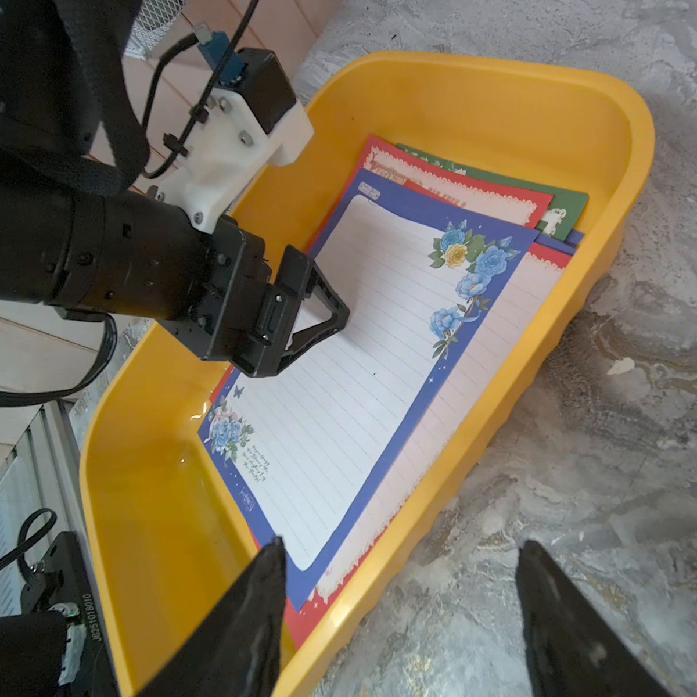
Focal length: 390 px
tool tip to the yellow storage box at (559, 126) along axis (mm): 177
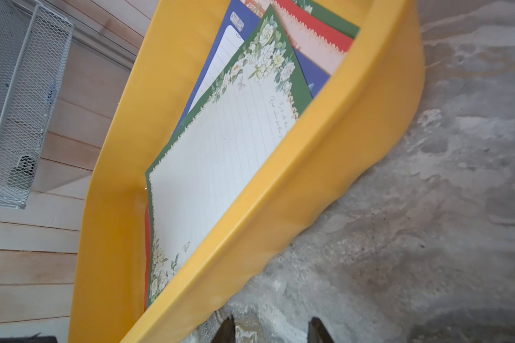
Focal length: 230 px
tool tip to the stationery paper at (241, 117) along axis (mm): 126
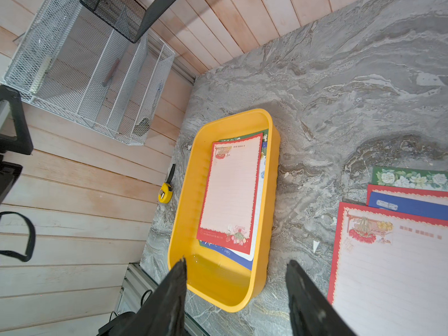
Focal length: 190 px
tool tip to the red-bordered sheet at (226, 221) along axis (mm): 280
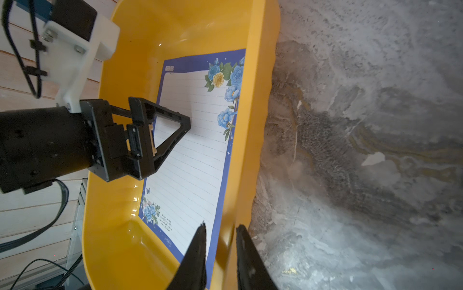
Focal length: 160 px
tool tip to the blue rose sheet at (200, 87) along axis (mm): 146
